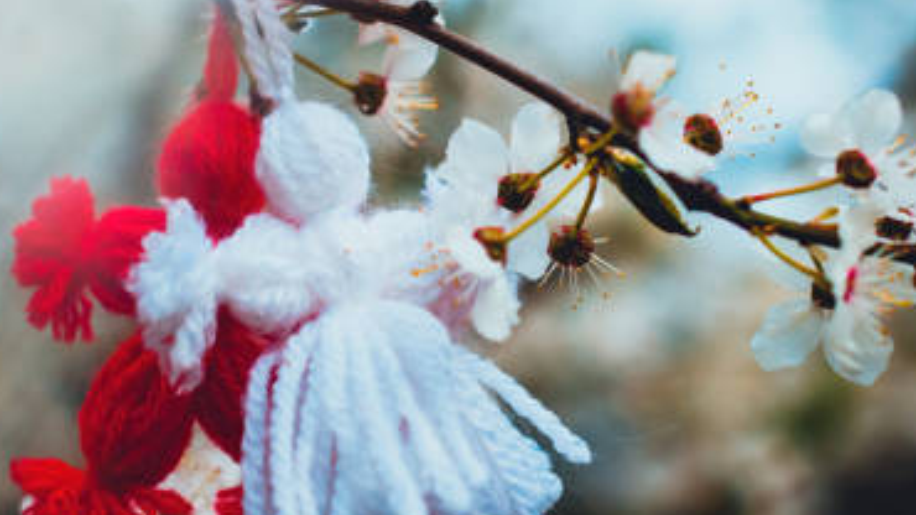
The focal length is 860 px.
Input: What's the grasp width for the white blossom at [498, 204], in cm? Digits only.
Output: 2.4
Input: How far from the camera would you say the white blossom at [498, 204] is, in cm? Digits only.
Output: 9.1
